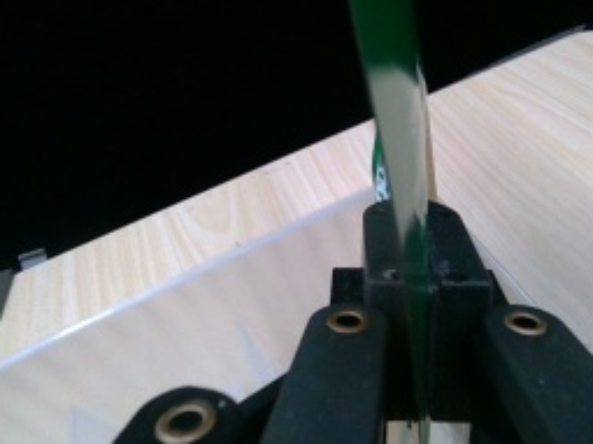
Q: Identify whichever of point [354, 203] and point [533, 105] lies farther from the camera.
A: point [533, 105]
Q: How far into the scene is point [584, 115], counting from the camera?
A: 33.8 centimetres
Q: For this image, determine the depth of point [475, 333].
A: 7.2 centimetres
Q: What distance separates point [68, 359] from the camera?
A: 21.4 centimetres
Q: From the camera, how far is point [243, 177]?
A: 39.2 centimetres
